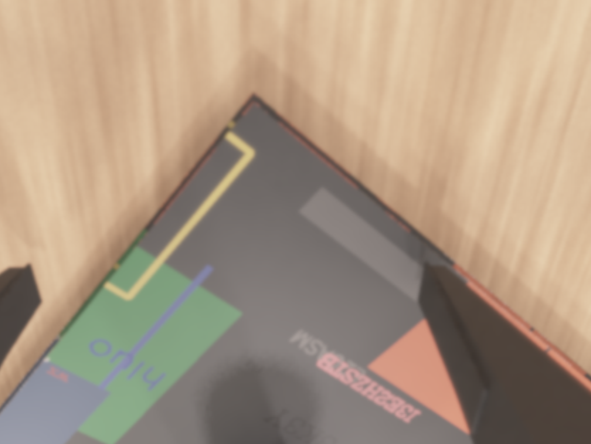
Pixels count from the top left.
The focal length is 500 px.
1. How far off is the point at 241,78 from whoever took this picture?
10 cm
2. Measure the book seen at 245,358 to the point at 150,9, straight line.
8 cm
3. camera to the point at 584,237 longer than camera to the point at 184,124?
yes
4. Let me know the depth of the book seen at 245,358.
12 cm
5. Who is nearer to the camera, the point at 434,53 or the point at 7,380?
the point at 434,53
